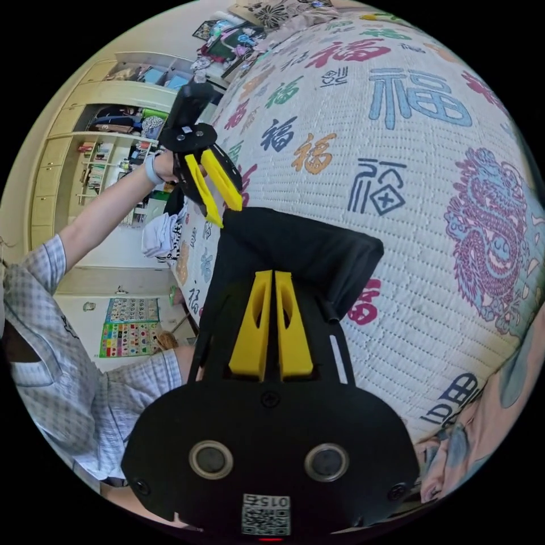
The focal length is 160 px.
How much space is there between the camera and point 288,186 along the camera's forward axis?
0.597 feet

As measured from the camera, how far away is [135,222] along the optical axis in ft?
5.430

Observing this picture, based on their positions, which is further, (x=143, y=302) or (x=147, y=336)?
(x=143, y=302)

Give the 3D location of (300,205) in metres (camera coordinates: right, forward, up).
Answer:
(0.030, 0.171, 0.082)

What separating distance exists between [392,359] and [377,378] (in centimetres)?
2.4

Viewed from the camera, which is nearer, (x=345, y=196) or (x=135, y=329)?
(x=345, y=196)

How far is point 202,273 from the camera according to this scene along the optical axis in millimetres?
383

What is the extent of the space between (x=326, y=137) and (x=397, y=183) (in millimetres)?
104

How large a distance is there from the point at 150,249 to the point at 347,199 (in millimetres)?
768

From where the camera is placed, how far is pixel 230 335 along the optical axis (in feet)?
0.235

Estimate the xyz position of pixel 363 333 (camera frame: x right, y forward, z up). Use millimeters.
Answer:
(79, 122, -49)

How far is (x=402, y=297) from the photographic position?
10.1 centimetres

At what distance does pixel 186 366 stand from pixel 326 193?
584mm

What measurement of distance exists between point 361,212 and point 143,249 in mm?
850

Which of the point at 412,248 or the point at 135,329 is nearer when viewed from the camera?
the point at 412,248

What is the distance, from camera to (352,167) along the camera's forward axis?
4.88 inches

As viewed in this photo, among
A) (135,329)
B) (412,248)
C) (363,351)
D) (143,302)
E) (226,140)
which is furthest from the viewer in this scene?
(143,302)

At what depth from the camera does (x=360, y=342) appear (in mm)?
124

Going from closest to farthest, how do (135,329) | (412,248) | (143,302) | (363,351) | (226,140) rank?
(412,248) < (363,351) < (226,140) < (135,329) < (143,302)

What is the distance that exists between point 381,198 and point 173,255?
2.306 ft

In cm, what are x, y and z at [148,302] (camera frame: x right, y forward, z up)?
(-157.0, 162.6, -31.2)

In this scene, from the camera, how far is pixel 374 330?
4.54 inches

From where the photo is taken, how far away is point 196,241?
43.0cm
